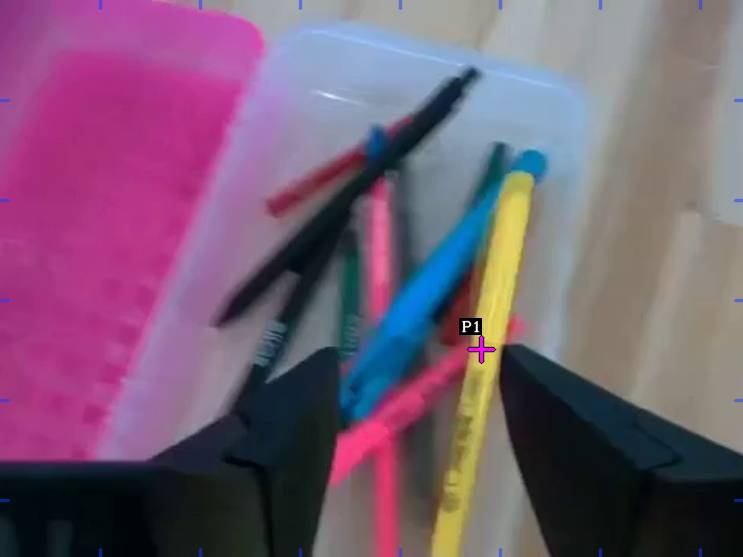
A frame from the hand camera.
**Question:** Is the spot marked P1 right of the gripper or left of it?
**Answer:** right

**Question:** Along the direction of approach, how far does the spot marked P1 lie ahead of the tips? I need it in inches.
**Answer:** about 2.7 in

